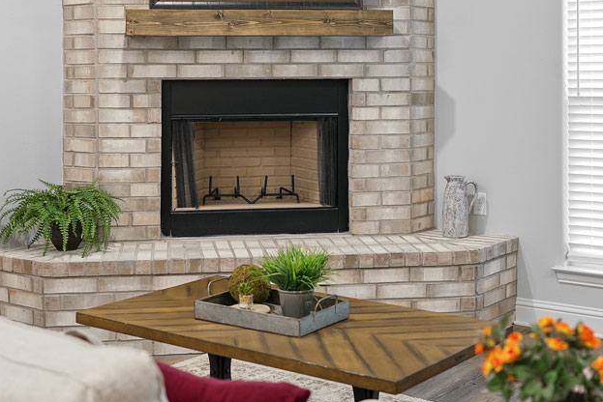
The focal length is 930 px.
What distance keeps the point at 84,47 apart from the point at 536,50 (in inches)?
92.0

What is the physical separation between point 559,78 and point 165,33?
2.01 m

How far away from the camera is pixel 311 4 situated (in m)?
4.72

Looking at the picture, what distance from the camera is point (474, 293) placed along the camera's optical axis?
184 inches

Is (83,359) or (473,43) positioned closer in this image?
(83,359)

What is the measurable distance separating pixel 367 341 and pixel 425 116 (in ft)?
7.86

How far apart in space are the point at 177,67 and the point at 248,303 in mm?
1966

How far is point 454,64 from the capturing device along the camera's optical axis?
5.01 metres

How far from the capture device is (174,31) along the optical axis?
459cm

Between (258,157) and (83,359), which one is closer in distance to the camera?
(83,359)

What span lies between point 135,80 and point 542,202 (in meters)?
2.21

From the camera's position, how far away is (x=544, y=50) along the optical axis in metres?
4.73

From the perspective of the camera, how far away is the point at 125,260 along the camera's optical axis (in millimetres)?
4430

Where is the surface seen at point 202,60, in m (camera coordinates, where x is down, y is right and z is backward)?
(-0.73, -0.51, -4.78)

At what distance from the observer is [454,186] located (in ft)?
16.1

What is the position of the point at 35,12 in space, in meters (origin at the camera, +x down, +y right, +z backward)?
(-0.97, -1.37, -4.75)

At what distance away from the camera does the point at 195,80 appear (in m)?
4.84

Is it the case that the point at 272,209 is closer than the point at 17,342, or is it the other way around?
the point at 17,342

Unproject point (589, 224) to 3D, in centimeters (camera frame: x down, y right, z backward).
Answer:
(12, 147, -472)

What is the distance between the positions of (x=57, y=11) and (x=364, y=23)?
1598mm

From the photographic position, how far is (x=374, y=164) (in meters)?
4.95
